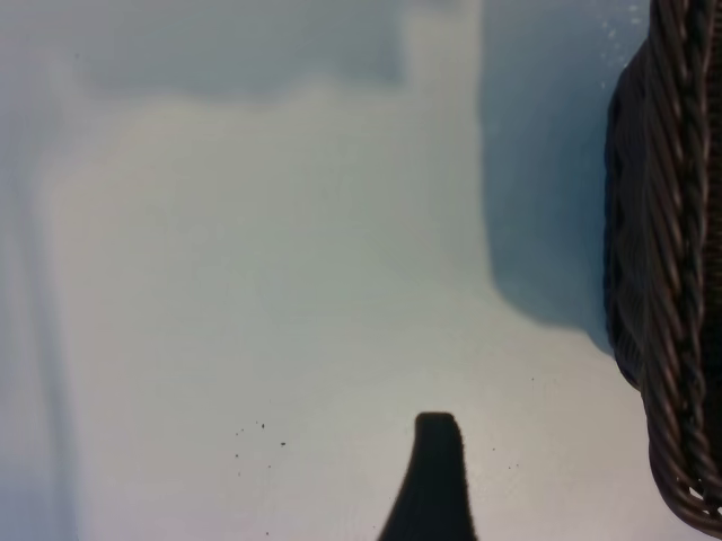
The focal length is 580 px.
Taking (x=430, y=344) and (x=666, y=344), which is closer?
(x=666, y=344)

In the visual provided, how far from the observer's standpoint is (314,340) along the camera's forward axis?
0.939 feet

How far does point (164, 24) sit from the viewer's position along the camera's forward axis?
0.867 ft

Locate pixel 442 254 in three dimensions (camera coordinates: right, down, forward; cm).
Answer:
(3.6, -0.1, 28.1)

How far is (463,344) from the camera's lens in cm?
28.8

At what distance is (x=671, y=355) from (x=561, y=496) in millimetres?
133

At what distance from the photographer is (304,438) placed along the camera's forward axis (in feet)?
0.963

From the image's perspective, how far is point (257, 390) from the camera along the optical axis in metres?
0.290

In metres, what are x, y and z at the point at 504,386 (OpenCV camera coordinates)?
(0.068, 0.065, 0.292)

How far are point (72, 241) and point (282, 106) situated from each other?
11.9 cm

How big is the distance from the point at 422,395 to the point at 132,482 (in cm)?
15.3

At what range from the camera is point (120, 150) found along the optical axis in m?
0.272

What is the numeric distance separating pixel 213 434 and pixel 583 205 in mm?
214

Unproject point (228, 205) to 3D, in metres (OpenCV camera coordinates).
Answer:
(-0.066, -0.024, 0.276)

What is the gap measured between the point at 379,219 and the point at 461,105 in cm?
6.5

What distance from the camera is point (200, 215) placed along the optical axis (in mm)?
277

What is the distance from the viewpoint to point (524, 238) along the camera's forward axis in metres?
0.281

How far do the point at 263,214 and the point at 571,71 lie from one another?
15.8 centimetres

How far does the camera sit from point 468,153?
0.274 m

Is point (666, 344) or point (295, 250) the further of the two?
point (295, 250)
